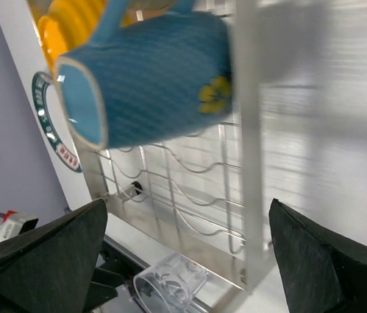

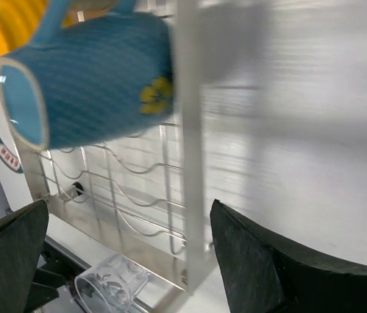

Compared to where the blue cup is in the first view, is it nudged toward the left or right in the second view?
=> Left.
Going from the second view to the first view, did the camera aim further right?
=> No.
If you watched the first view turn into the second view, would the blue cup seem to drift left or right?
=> Left.
